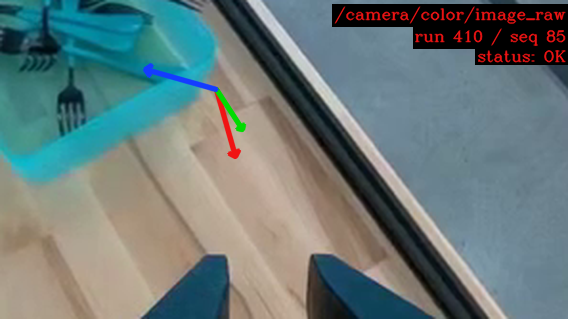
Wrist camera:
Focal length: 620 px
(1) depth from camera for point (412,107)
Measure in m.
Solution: The camera sees point (412,107) at a depth of 1.63 m.
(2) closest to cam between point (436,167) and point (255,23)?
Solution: Of point (436,167) and point (255,23), the shallower in depth is point (255,23).
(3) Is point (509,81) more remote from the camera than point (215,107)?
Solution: Yes.
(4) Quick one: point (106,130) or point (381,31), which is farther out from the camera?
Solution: For point (381,31) versus point (106,130), the deeper object is point (381,31).
